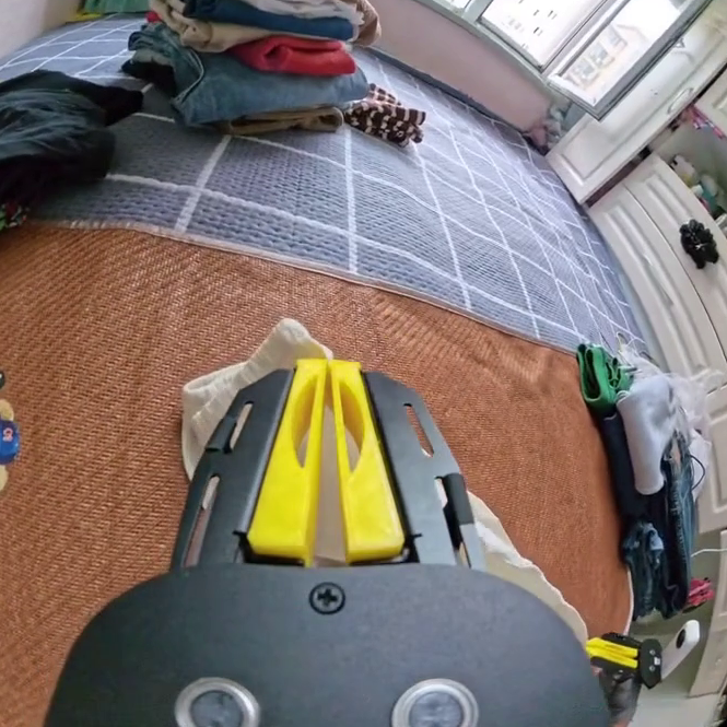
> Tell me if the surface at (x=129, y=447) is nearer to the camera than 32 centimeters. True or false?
True
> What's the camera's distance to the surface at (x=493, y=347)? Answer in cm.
It's about 55 centimeters away.
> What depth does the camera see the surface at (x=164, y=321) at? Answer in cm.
Its depth is about 28 centimeters.
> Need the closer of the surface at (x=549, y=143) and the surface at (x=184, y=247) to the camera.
The surface at (x=184, y=247), I think.
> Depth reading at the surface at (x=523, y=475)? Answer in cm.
It's about 46 centimeters away.
